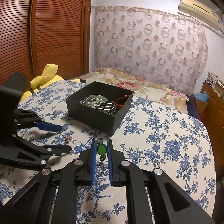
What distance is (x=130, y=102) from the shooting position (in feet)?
0.94

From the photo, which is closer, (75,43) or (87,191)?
(87,191)

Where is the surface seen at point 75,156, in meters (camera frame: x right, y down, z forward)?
(-0.068, 0.084, 0.179)

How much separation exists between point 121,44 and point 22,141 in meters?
2.19

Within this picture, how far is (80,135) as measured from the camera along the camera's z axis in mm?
220

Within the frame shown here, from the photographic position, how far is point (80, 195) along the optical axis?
4.79 inches

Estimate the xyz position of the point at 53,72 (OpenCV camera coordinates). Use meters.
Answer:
(-0.404, -0.286, 0.635)

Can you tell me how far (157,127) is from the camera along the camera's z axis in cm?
26.2

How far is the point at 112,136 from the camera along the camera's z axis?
9.02 inches

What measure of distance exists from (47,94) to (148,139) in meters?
0.38

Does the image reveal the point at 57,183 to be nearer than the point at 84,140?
Yes

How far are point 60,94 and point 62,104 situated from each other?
0.222 ft

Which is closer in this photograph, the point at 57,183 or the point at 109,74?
the point at 57,183

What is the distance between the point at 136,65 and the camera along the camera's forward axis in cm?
192.1

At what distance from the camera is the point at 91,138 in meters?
0.22

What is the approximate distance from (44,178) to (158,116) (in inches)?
12.38

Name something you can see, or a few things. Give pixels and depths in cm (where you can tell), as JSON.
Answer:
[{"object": "yellow plush toy", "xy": [45, 77], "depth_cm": 58.8}, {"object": "green-stone necklace", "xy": [101, 150]}, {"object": "slatted wooden door", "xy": [16, 43]}]

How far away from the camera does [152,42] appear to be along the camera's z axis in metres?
1.54
